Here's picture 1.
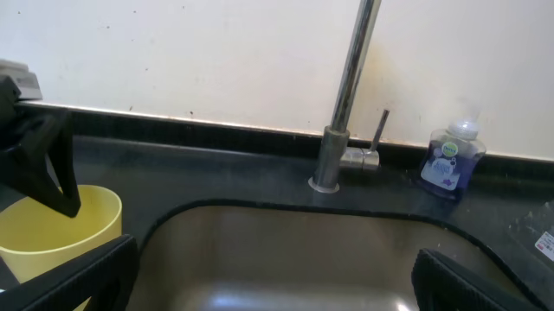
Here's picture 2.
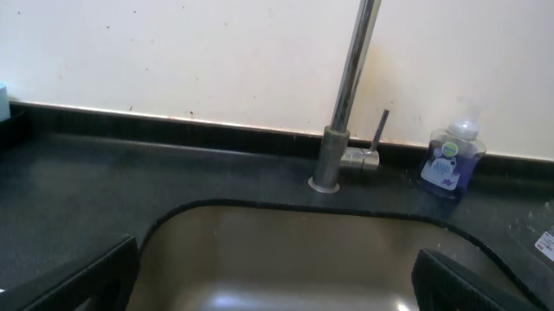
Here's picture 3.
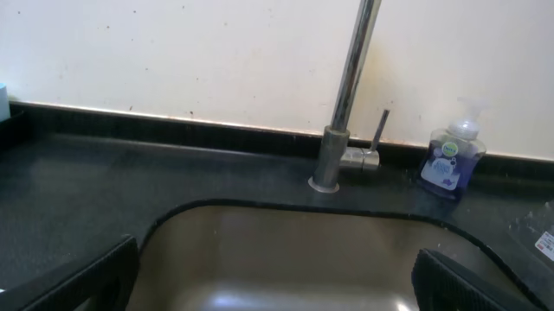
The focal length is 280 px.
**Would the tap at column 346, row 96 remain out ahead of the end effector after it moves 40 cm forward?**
no

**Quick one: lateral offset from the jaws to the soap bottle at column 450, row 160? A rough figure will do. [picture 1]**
26 cm to the right

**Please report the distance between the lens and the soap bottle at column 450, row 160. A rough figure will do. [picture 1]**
approx. 43 cm

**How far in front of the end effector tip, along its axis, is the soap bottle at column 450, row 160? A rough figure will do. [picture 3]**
approx. 31 cm

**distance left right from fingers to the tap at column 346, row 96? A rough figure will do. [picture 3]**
9 cm to the right

